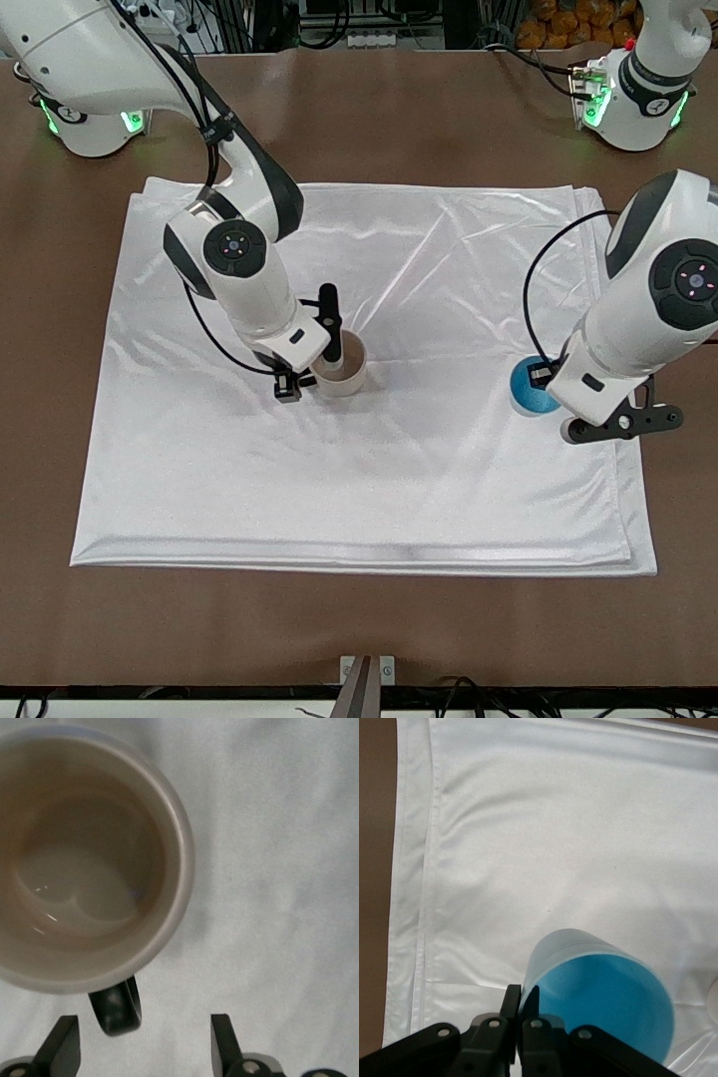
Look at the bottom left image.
Straight-line distance, the surface at column 16, row 944 to the mug at column 58, row 859: 7 centimeters.
Measured point to point, the surface at column 261, row 718 and the surface at column 59, row 933 are 17 centimeters apart.
When the mug at column 58, row 859 and the surface at column 1, row 919 are compared by camera distance, the farther is the mug at column 58, row 859.
Relative to the camera, the surface at column 59, row 933 sits at a depth of 20 centimeters.
The camera sees the surface at column 278, row 769 at a depth of 23 centimeters.
